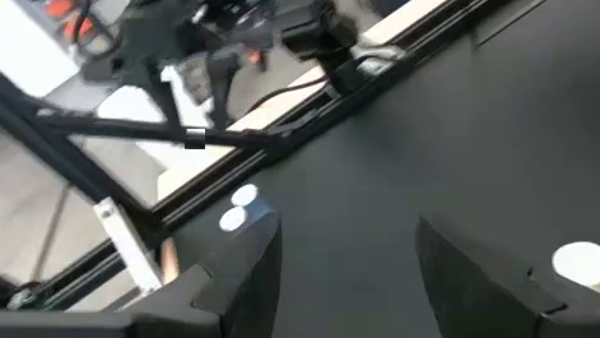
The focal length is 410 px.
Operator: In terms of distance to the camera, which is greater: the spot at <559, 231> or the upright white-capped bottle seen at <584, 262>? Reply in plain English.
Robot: That's the spot at <559, 231>.
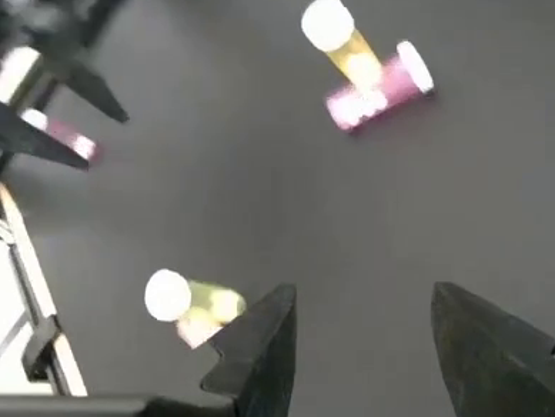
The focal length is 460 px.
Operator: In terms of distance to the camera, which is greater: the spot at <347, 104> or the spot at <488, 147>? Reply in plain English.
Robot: That's the spot at <347, 104>.
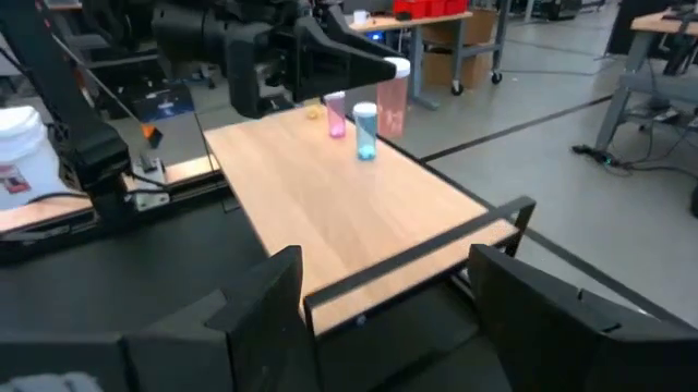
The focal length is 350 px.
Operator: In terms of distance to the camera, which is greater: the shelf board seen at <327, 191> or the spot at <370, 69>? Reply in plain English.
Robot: That's the shelf board seen at <327, 191>.
